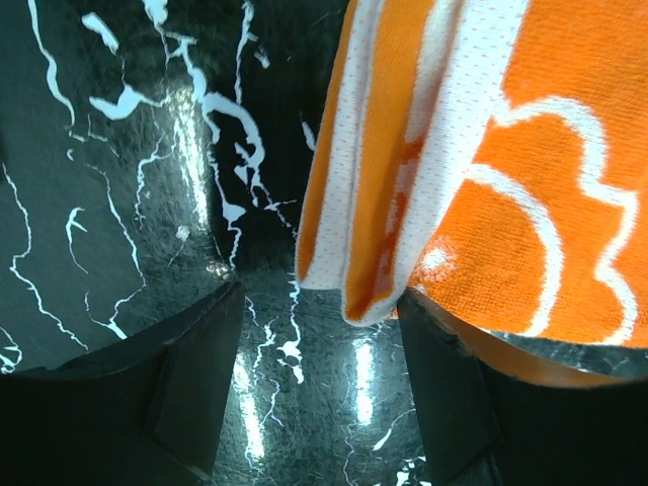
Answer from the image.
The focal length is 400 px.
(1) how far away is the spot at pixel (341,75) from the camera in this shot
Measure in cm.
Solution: 11.1 cm.
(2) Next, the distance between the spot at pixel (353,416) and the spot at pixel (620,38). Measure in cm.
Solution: My estimate is 18.7 cm.
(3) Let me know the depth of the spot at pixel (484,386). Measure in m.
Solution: About 0.073 m from the camera.
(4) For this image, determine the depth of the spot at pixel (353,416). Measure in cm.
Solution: The depth is 20.3 cm.
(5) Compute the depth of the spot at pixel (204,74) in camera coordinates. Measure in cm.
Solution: The camera is 12.4 cm from the spot at pixel (204,74).
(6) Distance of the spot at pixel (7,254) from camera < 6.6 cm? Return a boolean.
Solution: False
